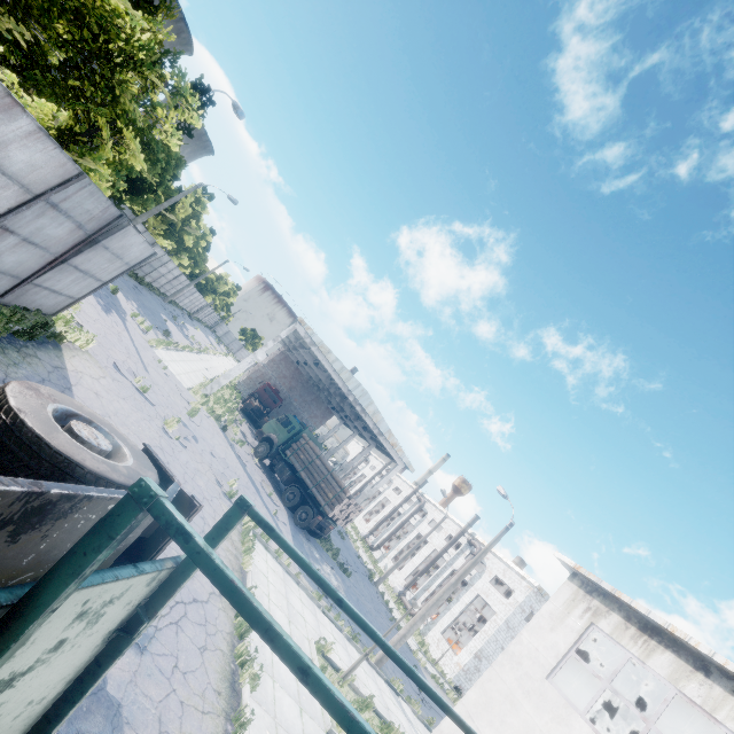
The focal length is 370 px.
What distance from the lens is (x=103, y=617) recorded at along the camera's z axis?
2.44m

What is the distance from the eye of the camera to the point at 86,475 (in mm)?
2342

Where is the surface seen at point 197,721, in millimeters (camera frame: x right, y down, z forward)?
(-2634, 5527, 5715)

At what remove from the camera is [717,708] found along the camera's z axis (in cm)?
801

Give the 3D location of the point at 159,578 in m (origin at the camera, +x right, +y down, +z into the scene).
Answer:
(-1.58, 1.62, 2.81)

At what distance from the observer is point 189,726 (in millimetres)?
5527

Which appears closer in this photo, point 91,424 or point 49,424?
point 49,424

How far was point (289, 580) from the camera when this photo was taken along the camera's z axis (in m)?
14.0

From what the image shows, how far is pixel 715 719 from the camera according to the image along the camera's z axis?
26.0ft

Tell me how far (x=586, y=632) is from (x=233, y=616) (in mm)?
9965

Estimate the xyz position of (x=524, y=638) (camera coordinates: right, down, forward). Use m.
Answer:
(4.96, 8.53, 11.55)

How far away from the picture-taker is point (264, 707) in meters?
7.39

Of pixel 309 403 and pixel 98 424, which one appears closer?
pixel 98 424

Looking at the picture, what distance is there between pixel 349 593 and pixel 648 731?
15.9 meters

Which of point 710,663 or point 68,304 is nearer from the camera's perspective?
point 710,663

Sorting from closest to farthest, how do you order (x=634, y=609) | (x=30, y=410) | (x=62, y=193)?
1. (x=30, y=410)
2. (x=62, y=193)
3. (x=634, y=609)

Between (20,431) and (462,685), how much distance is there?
40689 millimetres

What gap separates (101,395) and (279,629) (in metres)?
11.9

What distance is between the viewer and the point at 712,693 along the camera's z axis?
8227 mm

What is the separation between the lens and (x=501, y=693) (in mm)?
10680

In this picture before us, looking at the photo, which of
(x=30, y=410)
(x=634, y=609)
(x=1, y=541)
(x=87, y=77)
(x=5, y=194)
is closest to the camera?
(x=1, y=541)

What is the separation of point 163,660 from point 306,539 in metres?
16.2

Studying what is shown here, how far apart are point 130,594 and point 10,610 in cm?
106
